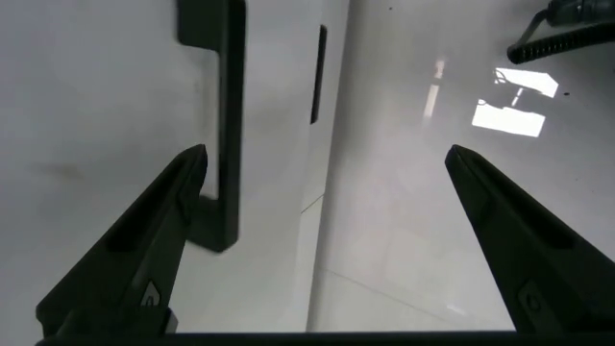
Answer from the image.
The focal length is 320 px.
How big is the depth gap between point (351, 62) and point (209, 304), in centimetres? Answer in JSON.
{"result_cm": 24.2}
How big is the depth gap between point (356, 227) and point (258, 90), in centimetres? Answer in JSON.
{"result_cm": 34.4}
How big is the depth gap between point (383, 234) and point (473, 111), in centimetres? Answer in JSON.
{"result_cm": 12.6}
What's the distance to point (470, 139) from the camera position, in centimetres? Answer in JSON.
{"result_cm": 46.7}
